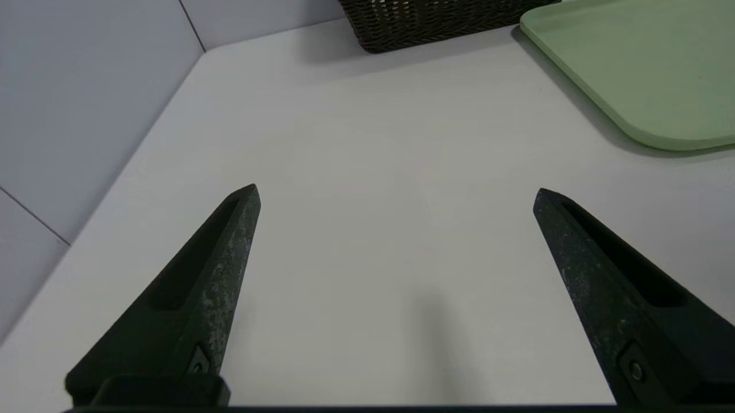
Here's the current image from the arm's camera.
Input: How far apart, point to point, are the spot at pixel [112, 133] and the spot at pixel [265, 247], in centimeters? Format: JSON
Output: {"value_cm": 24.2}
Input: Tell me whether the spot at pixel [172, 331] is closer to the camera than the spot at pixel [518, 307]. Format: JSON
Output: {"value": true}
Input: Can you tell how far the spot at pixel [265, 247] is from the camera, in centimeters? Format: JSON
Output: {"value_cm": 24.5}
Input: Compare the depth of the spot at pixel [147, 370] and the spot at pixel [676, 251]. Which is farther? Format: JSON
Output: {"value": "spot at pixel [676, 251]"}
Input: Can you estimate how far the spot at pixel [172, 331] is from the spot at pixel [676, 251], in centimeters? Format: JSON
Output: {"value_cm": 22.6}
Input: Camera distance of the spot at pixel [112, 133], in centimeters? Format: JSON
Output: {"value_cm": 36.4}
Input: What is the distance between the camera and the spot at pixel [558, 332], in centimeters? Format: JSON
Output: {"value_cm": 16.9}
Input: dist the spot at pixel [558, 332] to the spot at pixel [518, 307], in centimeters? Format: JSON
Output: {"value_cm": 2.0}
